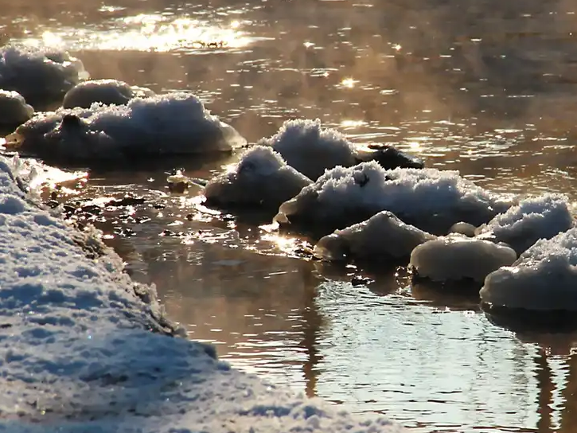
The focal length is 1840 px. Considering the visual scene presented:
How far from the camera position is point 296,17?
1669 cm

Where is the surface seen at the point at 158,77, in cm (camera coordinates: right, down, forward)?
(-102, -109, 1449)

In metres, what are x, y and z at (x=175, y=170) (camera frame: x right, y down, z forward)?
(-0.74, -0.30, 12.05)

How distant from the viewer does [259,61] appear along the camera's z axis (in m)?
15.0

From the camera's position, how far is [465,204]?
10.5 meters

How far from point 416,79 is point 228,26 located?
263 centimetres

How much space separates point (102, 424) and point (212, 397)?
511mm

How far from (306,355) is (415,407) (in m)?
0.84

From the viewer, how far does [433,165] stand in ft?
38.9

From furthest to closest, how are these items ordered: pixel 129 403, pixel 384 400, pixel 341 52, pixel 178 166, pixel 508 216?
pixel 341 52
pixel 178 166
pixel 508 216
pixel 384 400
pixel 129 403

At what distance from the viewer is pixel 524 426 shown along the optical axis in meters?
7.72

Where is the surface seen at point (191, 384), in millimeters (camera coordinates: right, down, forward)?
(-357, 621, 6829)

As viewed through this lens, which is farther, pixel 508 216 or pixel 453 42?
pixel 453 42

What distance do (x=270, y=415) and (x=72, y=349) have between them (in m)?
0.95

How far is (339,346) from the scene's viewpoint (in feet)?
28.6

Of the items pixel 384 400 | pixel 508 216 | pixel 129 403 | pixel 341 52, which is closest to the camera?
pixel 129 403

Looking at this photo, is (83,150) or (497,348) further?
(83,150)

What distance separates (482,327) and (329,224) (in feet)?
6.13

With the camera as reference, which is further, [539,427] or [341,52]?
[341,52]

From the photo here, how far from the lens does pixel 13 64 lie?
14140 millimetres

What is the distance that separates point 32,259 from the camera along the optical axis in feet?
26.0

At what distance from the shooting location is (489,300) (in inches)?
369

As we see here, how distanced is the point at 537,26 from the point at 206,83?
3532mm
